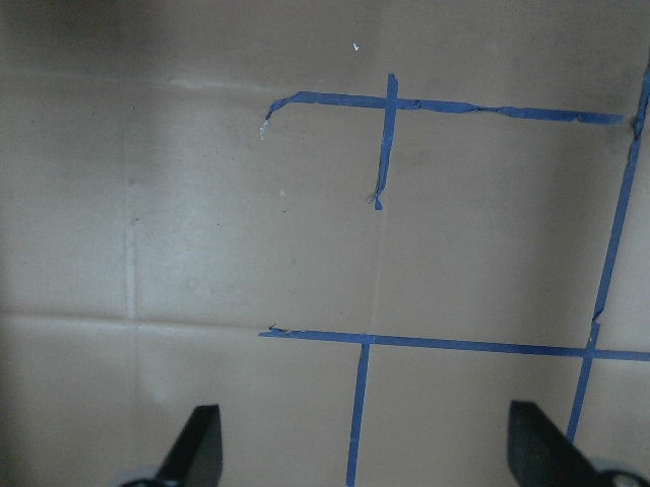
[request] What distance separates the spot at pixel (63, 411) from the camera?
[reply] about 0.519 metres
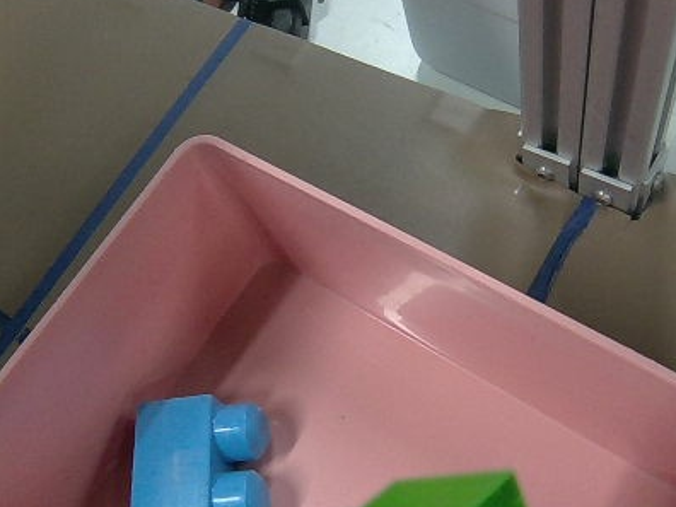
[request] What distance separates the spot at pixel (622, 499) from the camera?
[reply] about 0.336 metres
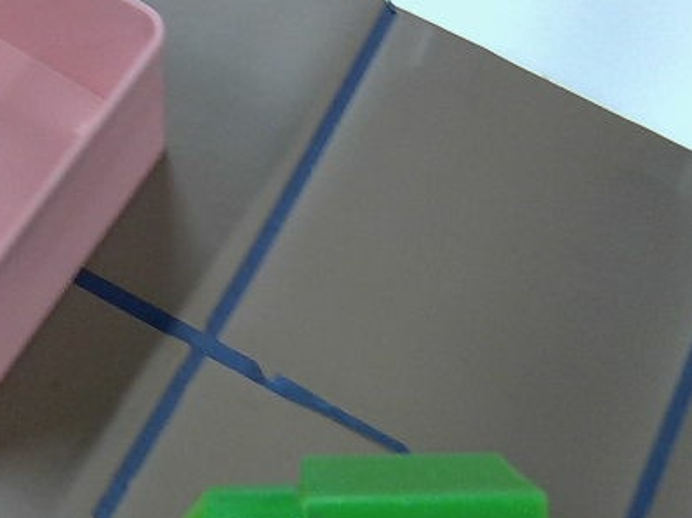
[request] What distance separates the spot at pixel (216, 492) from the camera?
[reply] about 0.139 metres
